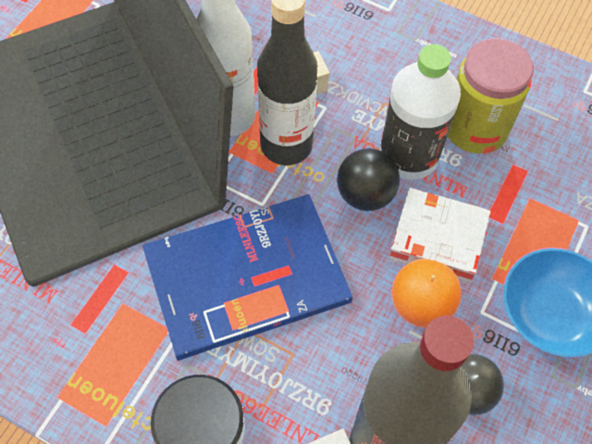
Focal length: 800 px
I'm curious how long the book is.
1: 0.18 m 2: 0.35 m
1: 0.18 m
Is the width of the box at (440, 233) above 0.043 m?
1: No 2: Yes
2: Yes
How wide do my fingers need to spread to hold the bottle at (421, 113)?
1: 0.03 m 2: 0.12 m 3: 0.07 m
3: 0.07 m
distance from the bottle at (421, 113) to the box at (440, 233)?
1: 0.07 m 2: 0.13 m
2: 0.13 m
How far is the bottle at (421, 113) from where the picture was taken?
1: 2.69 m 2: 1.18 m 3: 0.78 m 4: 1.78 m
3: 0.78 m
Camera distance of the book?
1: 0.81 m 2: 1.21 m 3: 1.82 m
1: 0.81 m
